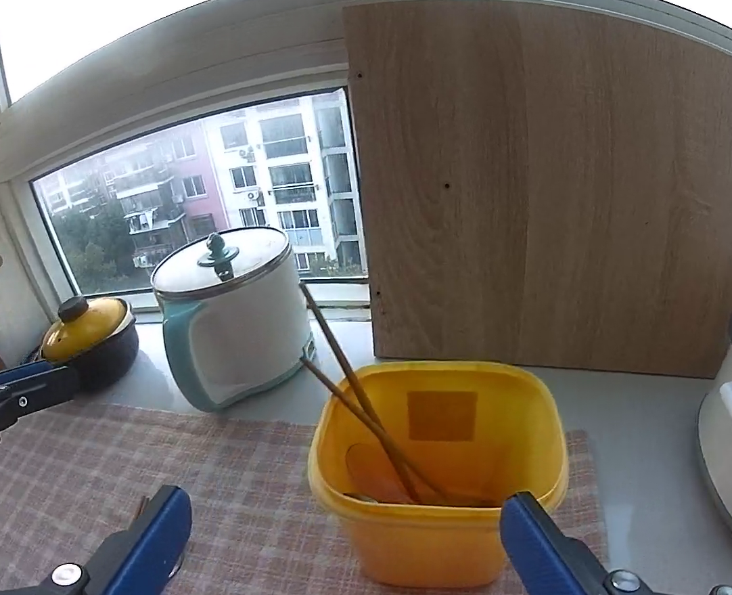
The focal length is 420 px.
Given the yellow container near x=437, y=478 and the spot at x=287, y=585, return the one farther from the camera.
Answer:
the yellow container near x=437, y=478
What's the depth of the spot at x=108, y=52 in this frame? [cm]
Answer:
~42.5 centimeters
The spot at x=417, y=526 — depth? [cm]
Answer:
~18.0 centimeters
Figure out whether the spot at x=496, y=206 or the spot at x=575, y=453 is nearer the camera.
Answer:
the spot at x=575, y=453
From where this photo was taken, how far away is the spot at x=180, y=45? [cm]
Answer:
~41.5 centimeters
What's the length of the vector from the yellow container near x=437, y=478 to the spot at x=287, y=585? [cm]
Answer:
~15.5 centimeters
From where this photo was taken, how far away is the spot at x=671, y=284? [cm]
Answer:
~39.0 centimeters
